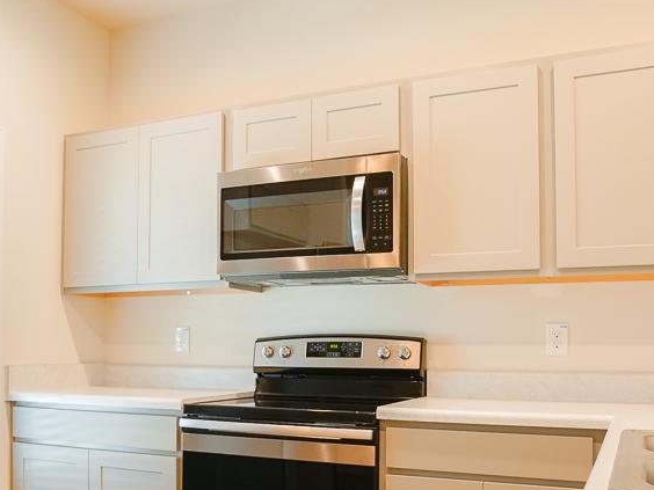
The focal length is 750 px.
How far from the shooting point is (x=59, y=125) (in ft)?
11.8

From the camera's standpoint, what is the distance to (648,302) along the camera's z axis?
281 cm

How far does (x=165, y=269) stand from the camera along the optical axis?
3.24 metres

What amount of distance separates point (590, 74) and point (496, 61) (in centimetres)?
56

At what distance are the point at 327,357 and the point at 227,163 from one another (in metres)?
0.91

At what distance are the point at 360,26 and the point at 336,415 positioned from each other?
176cm

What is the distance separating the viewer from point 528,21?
123 inches

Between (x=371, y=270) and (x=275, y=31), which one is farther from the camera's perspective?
(x=275, y=31)

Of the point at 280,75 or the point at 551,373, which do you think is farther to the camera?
the point at 280,75

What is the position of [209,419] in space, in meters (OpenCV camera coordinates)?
(-0.43, 0.64, 2.66)

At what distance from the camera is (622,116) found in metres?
2.61

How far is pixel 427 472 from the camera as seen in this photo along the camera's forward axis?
2.39 m

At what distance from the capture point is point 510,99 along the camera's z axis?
2.74 metres

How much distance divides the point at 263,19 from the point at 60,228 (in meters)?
1.36

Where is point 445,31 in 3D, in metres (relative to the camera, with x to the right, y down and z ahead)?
(0.48, -0.86, 3.25)

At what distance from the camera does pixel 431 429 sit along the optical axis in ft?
7.86

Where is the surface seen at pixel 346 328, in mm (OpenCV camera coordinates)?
(78, 362, 3190)

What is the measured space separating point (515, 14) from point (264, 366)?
1.75 m

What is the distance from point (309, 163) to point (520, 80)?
0.80m

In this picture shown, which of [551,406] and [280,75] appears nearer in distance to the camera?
[551,406]

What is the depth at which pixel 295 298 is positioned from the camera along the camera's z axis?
3314mm
